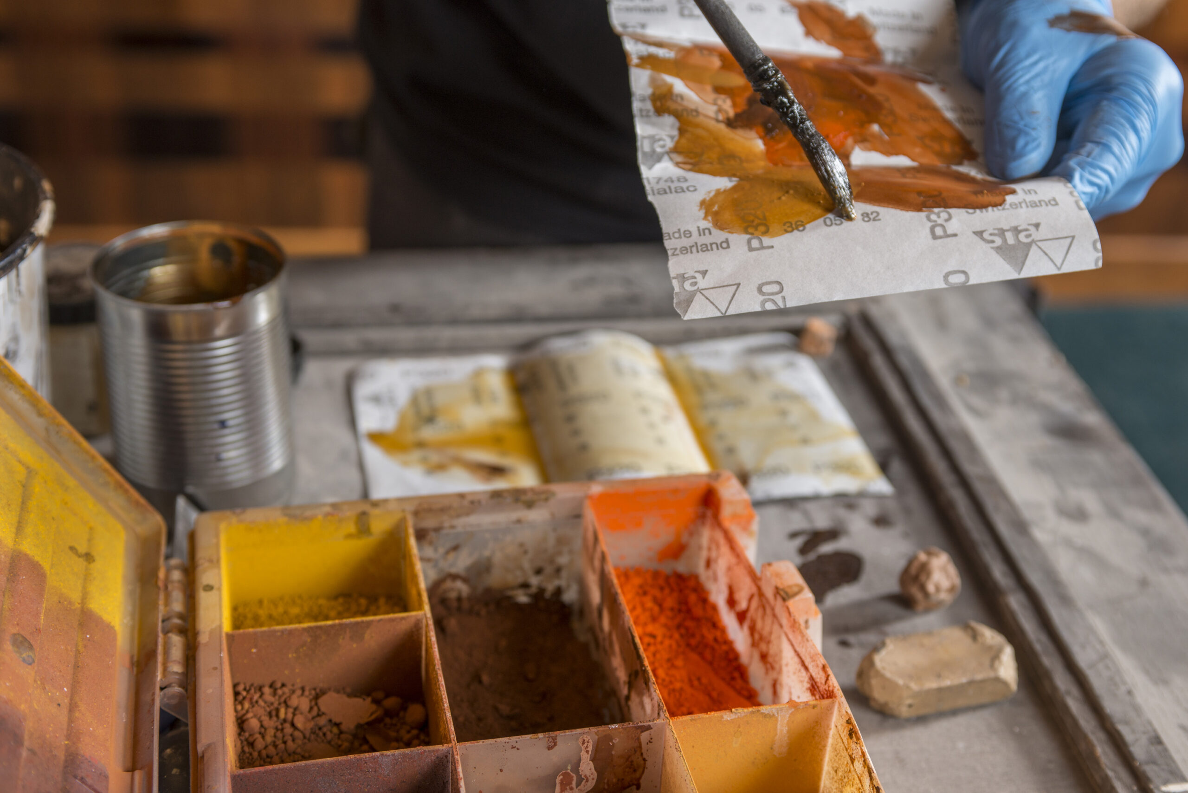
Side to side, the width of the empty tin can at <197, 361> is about 0.065m.
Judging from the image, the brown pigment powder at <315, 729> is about 0.061m long.
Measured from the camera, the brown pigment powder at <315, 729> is 0.493m away.
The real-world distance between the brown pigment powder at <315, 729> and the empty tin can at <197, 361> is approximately 0.131m.
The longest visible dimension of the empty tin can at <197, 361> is 0.102m.
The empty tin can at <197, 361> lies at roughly 0.523m from the camera.
